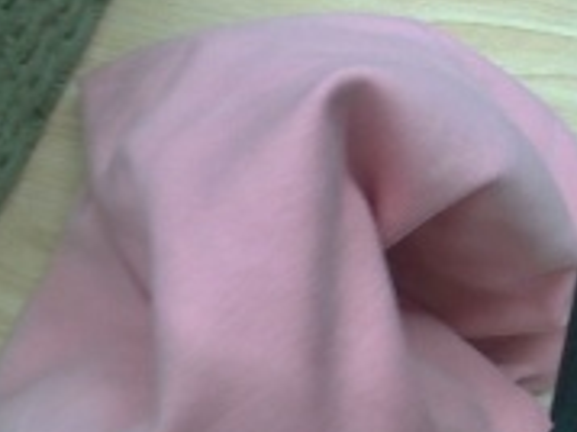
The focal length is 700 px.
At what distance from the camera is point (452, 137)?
125 millimetres

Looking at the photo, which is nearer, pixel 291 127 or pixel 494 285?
pixel 291 127

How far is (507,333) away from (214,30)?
0.357ft

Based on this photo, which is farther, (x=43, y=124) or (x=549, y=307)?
(x=43, y=124)

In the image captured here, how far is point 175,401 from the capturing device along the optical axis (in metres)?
0.103

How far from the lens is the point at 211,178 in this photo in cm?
11.6

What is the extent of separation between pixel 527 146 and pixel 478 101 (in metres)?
0.013

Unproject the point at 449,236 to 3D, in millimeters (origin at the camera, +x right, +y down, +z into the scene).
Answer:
(30, 4, 140)

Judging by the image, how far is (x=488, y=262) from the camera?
0.150 m

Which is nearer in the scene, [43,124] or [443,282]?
[443,282]

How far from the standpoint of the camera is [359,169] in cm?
12.3

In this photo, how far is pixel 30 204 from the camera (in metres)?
0.211

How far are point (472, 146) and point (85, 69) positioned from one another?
0.510ft

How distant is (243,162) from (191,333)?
2.9 cm

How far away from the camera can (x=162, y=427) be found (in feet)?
0.337

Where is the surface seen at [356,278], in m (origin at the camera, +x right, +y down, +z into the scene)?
(0.010, 0.010, 0.114)

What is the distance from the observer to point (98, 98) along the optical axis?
0.214 m
